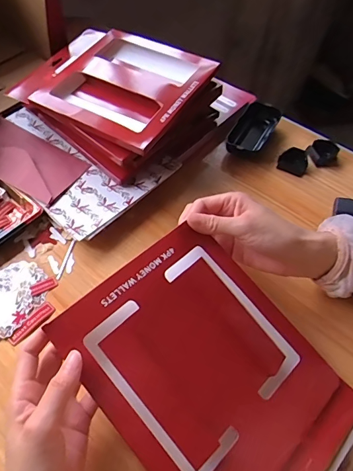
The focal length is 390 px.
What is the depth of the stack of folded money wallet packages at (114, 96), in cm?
56.8
